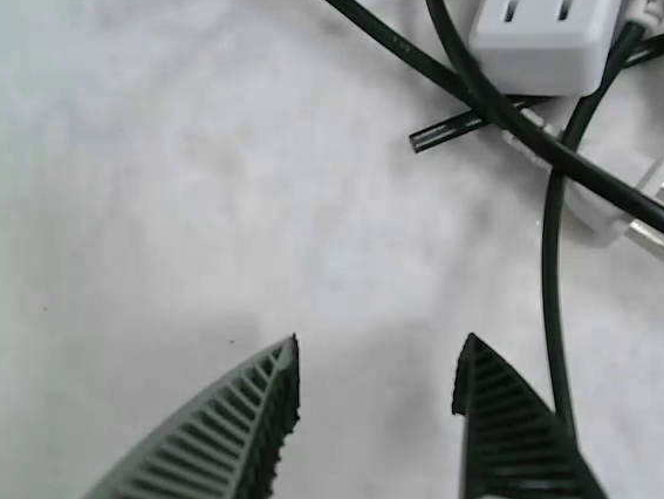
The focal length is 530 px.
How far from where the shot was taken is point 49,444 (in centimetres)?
13.8

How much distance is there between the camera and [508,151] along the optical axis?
130 mm

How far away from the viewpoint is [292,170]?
13.8 cm

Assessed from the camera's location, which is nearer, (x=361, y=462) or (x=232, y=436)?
(x=232, y=436)

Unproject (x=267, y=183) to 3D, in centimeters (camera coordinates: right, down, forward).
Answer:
(-1.7, -1.7, 13.9)

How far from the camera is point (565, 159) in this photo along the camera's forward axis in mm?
118

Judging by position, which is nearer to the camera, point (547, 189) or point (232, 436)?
point (232, 436)

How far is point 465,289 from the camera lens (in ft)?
0.417

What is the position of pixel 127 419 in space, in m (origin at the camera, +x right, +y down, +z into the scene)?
(-0.053, 0.044, 0.135)

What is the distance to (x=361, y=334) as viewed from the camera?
129mm

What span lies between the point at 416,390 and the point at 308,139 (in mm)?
69

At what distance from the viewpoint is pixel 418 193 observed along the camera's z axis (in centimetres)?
13.2

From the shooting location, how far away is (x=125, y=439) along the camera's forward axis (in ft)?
0.442

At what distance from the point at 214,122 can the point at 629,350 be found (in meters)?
0.117

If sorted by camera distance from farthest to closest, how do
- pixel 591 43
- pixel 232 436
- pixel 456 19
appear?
pixel 456 19 → pixel 591 43 → pixel 232 436

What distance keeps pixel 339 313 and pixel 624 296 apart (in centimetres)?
6.6

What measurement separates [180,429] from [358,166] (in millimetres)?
76

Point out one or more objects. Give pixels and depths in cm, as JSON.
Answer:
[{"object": "plug", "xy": [594, 212], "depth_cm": 12.2}, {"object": "socket", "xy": [540, 28], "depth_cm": 12.1}]
